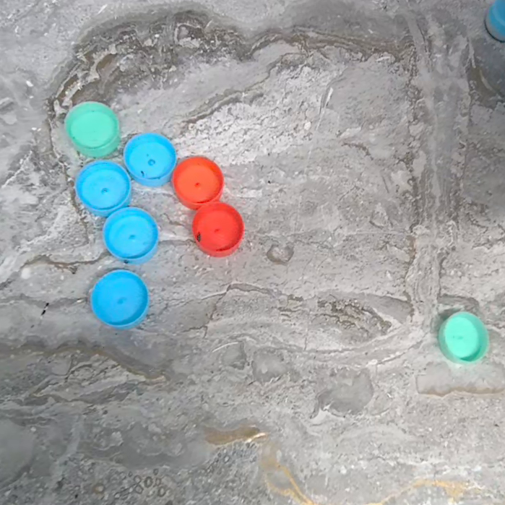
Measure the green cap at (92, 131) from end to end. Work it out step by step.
Physical size ≈ 2.8 cm
Edge pixels: (89, 102), (95, 158)
Size in pixels = √((95 − 89)² + (158 − 102)²) = 56 px
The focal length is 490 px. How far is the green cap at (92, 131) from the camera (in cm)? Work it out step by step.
Depth = focal length × physical size ÷ size in pixels = 490 × 2.8 ÷ 56 = 24.5 cm
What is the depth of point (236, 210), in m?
0.25
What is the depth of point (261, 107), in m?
0.28
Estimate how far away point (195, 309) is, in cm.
24.4
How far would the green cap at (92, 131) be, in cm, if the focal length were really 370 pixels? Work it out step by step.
Depth = focal length × physical size ÷ size in pixels = 370 × 2.8 ÷ 56 = 18.5 cm
